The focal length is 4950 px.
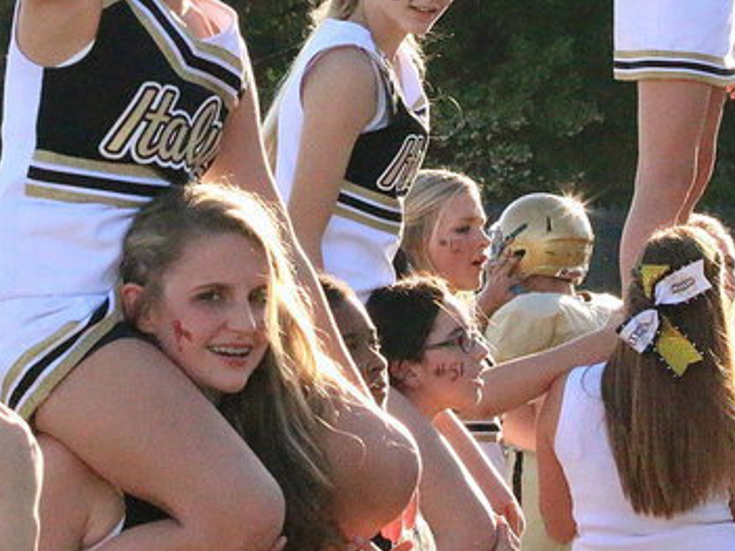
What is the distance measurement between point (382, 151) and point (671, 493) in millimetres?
1169

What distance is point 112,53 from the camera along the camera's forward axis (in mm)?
7646

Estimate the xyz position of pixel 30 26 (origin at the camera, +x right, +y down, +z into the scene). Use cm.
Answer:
(-52, -38, 760)

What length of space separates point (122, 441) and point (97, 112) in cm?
72

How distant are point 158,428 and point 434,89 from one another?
57154 mm

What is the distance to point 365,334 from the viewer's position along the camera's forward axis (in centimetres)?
912

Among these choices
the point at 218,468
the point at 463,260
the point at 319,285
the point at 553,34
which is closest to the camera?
the point at 218,468

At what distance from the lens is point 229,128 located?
8520mm

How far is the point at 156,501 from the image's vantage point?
7106 millimetres

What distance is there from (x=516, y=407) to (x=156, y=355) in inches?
198

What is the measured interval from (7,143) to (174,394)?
0.74m

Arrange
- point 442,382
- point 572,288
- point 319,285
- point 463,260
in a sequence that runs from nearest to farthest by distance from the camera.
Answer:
point 319,285 → point 442,382 → point 463,260 → point 572,288

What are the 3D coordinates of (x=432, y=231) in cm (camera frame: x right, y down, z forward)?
(17, -11, 1274)

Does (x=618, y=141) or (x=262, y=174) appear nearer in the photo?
(x=262, y=174)

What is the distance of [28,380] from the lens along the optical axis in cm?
727

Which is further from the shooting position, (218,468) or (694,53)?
(694,53)

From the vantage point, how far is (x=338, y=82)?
10388mm

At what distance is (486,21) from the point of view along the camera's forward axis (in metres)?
65.9

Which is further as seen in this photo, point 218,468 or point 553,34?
point 553,34

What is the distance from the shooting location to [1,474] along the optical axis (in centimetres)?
557

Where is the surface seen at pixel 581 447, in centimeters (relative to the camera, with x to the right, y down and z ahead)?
(49, 40, 1142)

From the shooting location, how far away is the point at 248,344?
734 centimetres

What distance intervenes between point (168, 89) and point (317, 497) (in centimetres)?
74
